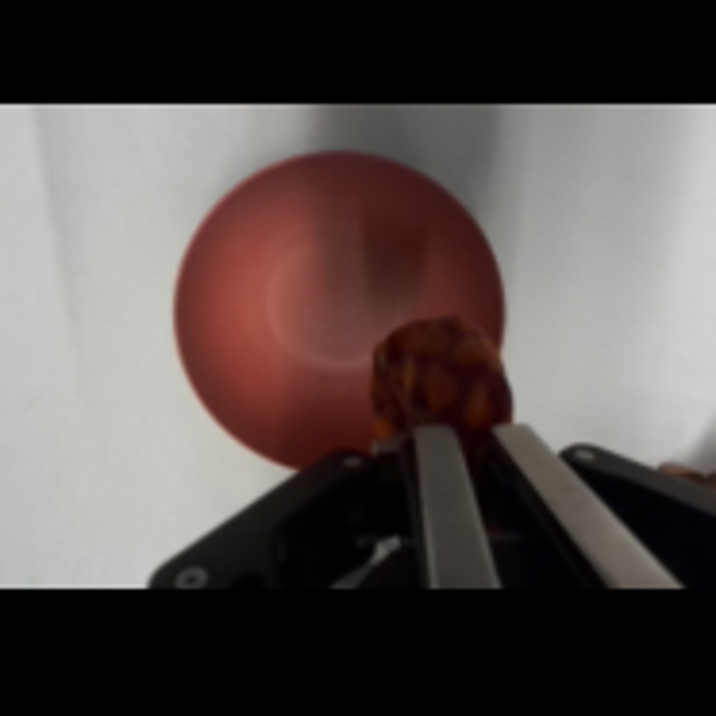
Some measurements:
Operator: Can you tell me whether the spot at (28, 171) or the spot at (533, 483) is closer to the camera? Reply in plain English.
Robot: Of the two, the spot at (28, 171) and the spot at (533, 483), the one nearest the camera is the spot at (533, 483).
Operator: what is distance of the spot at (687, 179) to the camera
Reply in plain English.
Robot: In camera coordinates, the spot at (687, 179) has a depth of 28.0 cm.
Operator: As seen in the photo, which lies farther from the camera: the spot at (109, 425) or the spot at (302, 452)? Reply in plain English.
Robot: Of the spot at (109, 425) and the spot at (302, 452), the one with the larger depth is the spot at (109, 425).
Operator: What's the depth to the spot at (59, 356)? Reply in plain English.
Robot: The spot at (59, 356) is at a depth of 30.4 cm.
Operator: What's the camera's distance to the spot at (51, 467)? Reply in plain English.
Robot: Seen from the camera, the spot at (51, 467) lies at a depth of 32.7 cm.
